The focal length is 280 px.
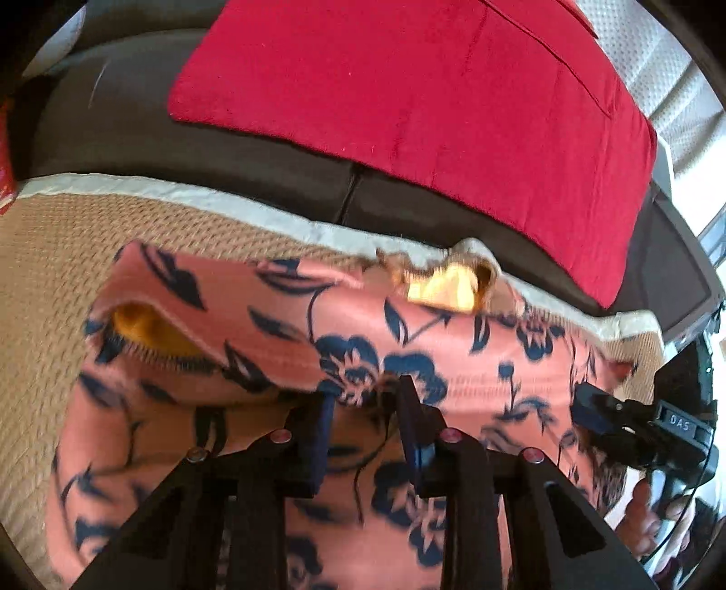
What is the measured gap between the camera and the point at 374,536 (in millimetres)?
90

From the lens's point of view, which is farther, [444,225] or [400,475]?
[444,225]

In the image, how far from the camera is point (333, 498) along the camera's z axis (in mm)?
98

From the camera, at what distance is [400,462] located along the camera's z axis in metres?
0.113

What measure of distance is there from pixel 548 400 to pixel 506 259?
0.983 feet

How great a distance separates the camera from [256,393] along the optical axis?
0.424 feet

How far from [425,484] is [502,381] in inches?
4.51

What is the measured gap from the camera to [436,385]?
145 millimetres

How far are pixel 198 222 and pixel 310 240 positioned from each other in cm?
10.7

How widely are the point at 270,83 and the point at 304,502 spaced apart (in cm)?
35.4

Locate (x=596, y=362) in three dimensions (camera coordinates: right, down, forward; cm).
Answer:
(22.7, 4.9, 19.4)

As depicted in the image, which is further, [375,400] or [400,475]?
[375,400]

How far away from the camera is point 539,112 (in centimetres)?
27.4

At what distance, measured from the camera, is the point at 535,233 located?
1.246 feet

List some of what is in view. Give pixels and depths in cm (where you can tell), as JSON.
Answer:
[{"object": "dark brown sofa seat", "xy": [135, 131]}, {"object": "tan woven mat", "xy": [54, 272]}, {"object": "red cushion", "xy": [408, 86], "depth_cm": 24.8}]

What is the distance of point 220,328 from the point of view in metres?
0.119

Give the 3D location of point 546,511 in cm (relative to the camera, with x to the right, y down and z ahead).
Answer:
(4.9, 5.2, 4.7)
